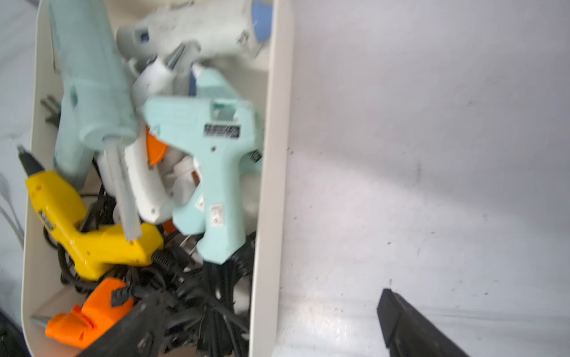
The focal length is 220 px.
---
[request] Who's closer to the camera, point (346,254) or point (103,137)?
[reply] Point (103,137).
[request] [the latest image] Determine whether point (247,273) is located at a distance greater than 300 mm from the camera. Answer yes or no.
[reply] No.
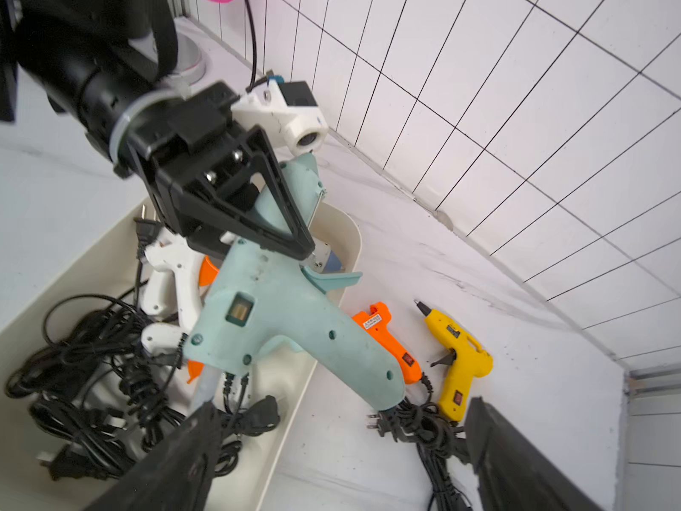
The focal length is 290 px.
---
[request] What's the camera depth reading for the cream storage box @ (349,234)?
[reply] 409 mm.
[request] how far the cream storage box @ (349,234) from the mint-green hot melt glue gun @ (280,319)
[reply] 236 mm.
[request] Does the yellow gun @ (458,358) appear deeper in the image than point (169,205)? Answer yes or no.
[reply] Yes.
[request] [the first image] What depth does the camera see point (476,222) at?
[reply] 172 mm.
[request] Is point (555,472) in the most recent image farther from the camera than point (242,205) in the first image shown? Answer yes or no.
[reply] No.
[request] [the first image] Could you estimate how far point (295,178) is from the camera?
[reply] 210 mm.
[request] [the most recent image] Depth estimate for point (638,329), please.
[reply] 436 mm.
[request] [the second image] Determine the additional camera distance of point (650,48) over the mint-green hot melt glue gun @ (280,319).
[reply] 114 mm.
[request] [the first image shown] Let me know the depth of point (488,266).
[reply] 169 mm.
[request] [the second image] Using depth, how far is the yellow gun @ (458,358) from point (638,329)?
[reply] 308 mm.
